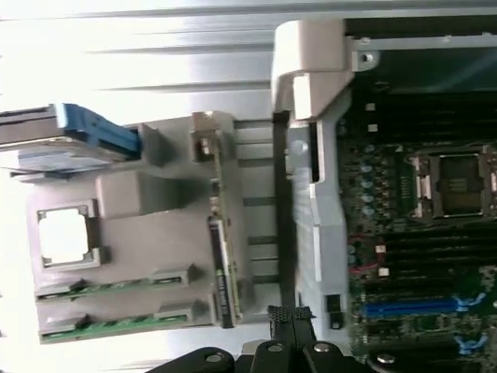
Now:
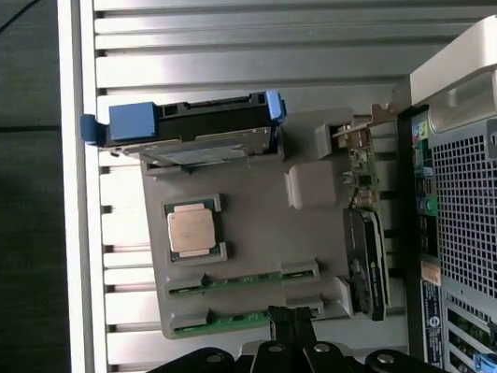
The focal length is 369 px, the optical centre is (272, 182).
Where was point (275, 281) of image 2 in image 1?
[145, 287]
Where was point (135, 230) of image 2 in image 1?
[19, 236]
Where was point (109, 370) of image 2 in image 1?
out of view
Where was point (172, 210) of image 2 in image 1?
[44, 216]
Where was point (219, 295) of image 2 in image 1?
[90, 301]
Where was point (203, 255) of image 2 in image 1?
[76, 261]
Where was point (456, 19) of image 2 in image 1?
hidden
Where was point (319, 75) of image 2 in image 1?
[200, 81]
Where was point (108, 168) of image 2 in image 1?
out of view
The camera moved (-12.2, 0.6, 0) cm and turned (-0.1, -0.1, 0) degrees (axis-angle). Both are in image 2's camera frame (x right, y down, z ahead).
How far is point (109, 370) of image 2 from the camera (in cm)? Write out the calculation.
Match in image 1: out of view, so can't triangulate
Estimated depth ≈ 36.7 cm
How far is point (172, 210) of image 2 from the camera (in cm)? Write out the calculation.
Match in image 1: (44, 216)
Lens distortion: small
Corrected for the turn = (44, 216) rotated by (0.1, 0.1, 0) degrees = (45, 215)
Disparity in x = 45 − 172 = -127 px
Pixels from centre = 45 − 272 = -227 px
Depth = (focal length × move right − pixels from centre × move ahead) ÷ disparity = (369 × (-12.2) − (-227) × 0) ÷ (-127) = (-4501.8 − 0) ÷ (-127) = -4501.8 ÷ (-127) = 35.4 cm
